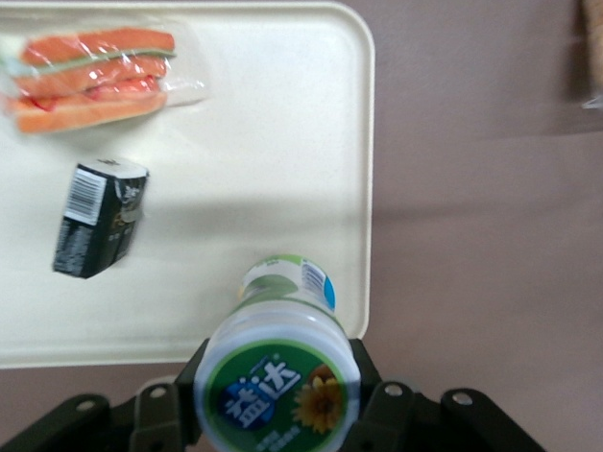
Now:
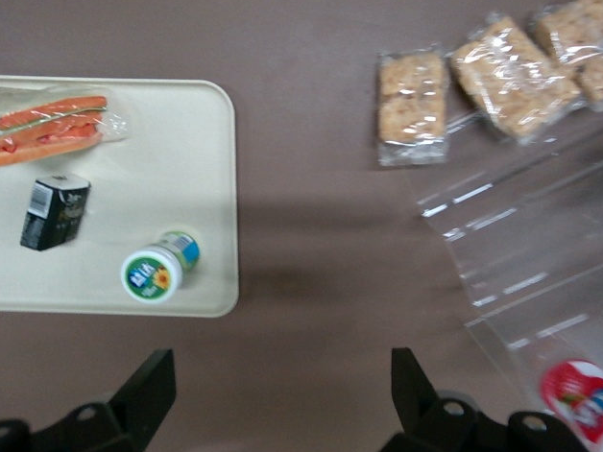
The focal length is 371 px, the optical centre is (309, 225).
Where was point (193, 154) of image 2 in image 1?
[306, 120]
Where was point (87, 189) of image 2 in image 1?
[145, 179]
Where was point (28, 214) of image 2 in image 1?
[65, 220]
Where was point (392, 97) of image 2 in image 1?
out of view
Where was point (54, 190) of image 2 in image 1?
[108, 179]
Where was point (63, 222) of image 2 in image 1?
[117, 230]
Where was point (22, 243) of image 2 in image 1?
[56, 267]
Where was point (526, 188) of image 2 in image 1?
out of view
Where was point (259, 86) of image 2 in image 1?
[407, 14]
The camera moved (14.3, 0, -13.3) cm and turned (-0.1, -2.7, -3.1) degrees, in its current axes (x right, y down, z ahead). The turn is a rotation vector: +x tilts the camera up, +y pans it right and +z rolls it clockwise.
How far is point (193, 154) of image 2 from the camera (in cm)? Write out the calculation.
In image 1: (306, 120)
Lens distortion: small
With the camera's turn undone = (306, 120) rotated by (0.1, 2.7, 3.1) degrees = (329, 120)
Disparity in x = 329 - 193 = 136 px
Pixels from centre = 329 - 309 = 20 px
Depth = (focal length · move right - pixels from centre · move ahead) / disparity = (371 · 14.3 - 20 · (-13.3)) / 136 = (5305.3 - (-266)) / 136 = 5571.3 / 136 = 41.0 cm
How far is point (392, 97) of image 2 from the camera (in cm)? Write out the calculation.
In image 1: out of view, so can't triangulate
Depth by eye ≈ 36.1 cm
